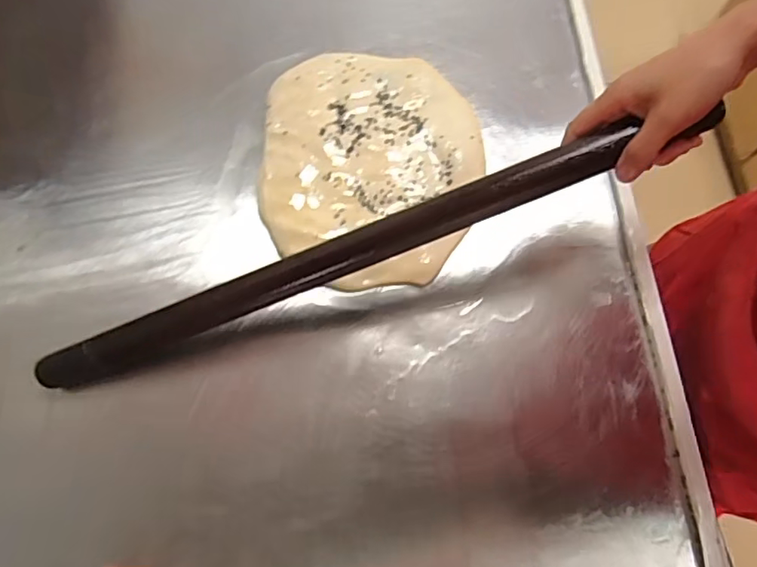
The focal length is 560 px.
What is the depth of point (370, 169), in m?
0.564
